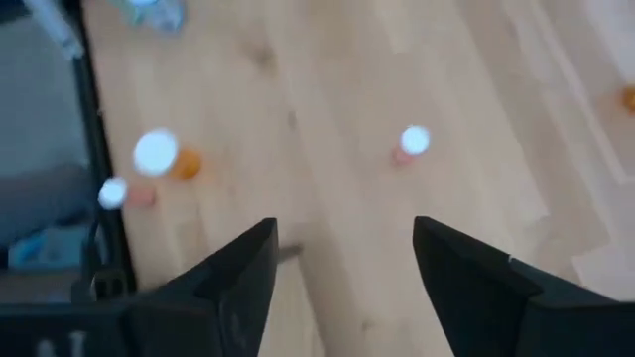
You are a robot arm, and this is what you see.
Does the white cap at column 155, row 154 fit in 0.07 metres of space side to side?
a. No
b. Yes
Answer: b. Yes
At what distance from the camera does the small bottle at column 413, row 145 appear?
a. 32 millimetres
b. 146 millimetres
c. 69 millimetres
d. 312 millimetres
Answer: d. 312 millimetres
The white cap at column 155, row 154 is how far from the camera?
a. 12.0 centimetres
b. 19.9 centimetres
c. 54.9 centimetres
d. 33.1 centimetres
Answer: d. 33.1 centimetres
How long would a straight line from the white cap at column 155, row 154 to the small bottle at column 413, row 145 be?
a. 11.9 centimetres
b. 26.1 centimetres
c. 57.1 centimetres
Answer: b. 26.1 centimetres
